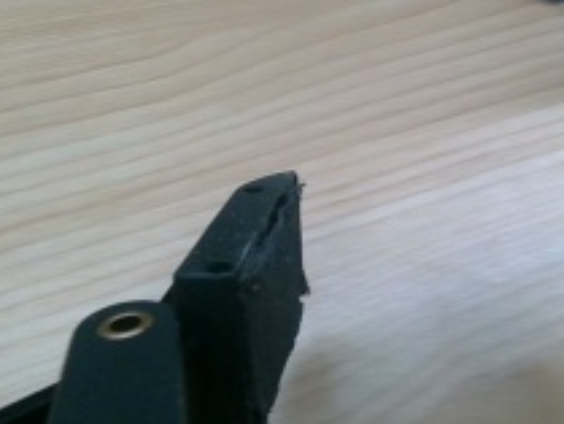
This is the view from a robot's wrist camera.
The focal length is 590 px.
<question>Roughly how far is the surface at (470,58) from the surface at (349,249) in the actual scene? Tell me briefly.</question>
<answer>Approximately 2.9 inches.</answer>
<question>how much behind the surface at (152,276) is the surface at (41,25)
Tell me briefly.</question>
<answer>by 2.1 inches</answer>
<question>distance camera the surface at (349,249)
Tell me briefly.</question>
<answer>Maybe 5.1 inches.</answer>
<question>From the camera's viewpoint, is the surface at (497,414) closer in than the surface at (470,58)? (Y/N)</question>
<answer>Y</answer>
